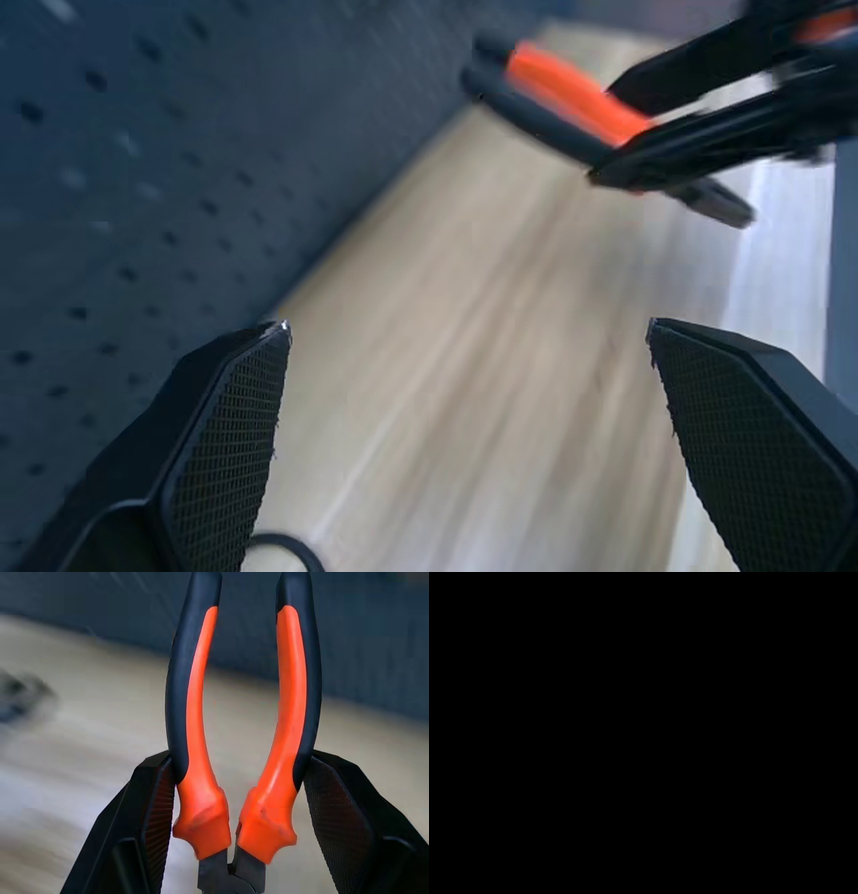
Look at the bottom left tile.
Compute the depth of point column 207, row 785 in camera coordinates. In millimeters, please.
Approximately 85 mm

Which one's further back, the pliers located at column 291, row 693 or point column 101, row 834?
The pliers located at column 291, row 693

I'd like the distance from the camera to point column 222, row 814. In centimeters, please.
Approximately 8.4 cm

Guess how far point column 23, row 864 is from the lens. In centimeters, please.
Approximately 19.1 cm

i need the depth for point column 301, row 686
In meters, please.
Approximately 0.087 m

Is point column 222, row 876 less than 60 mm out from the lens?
No

